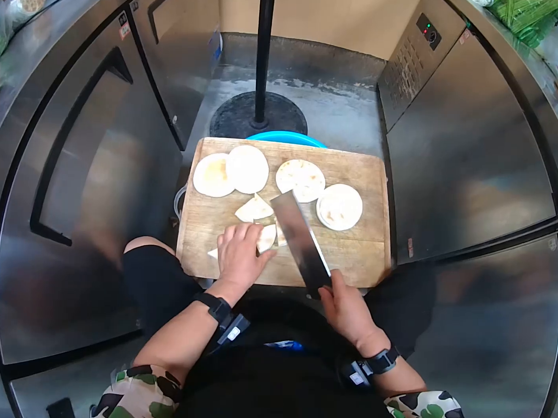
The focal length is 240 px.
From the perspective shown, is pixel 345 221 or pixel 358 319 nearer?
pixel 358 319

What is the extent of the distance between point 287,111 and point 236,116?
0.773 ft

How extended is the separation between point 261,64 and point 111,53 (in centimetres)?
50.8

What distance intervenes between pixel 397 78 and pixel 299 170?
0.750m

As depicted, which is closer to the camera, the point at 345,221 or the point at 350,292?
the point at 350,292

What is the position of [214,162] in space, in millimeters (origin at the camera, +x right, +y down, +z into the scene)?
(-143, -102, 514)

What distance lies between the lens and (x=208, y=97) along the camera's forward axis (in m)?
1.070

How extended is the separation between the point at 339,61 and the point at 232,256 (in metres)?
1.101

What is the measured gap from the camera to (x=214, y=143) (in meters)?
0.573

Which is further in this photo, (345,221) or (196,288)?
(345,221)

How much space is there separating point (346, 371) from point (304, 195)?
0.366 m

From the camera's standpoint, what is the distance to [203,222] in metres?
0.514

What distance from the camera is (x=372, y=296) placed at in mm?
439

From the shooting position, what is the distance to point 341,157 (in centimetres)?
59.5

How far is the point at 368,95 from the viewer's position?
1.197 m

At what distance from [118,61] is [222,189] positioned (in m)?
0.349

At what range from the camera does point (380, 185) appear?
1.939ft

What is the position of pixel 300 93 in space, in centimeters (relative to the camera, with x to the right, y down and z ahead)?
(10.5, -58.5, 113.0)

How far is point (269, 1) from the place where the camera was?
0.447 m

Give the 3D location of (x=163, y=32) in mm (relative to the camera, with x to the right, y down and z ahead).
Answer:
(-270, -400, 397)

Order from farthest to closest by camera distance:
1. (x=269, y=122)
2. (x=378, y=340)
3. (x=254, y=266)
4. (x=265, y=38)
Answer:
(x=269, y=122) > (x=265, y=38) > (x=254, y=266) > (x=378, y=340)

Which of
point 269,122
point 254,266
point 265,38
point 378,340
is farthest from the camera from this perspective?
point 269,122

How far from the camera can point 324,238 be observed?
53.2 centimetres
